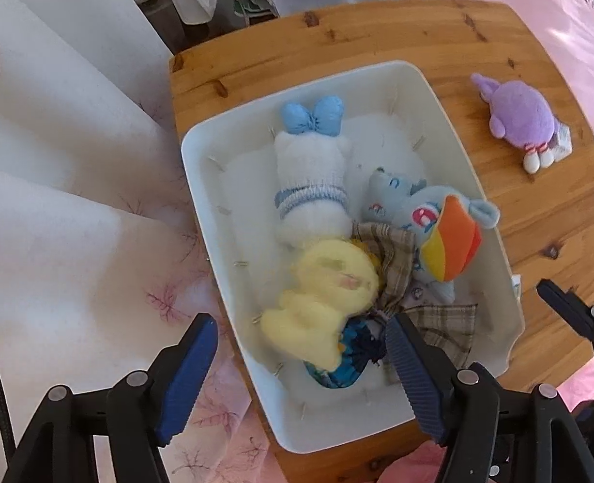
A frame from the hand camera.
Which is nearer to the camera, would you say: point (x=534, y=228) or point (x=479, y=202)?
Should be point (x=479, y=202).
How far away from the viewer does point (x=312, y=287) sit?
The camera is 253 mm from point (x=312, y=287).
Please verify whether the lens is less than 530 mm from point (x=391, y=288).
Yes
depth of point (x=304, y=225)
The camera is 275 mm from point (x=304, y=225).
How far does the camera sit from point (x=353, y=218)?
Close to 309 mm.
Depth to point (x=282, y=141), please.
Around 294 mm.
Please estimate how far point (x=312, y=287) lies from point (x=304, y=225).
Approximately 58 mm.
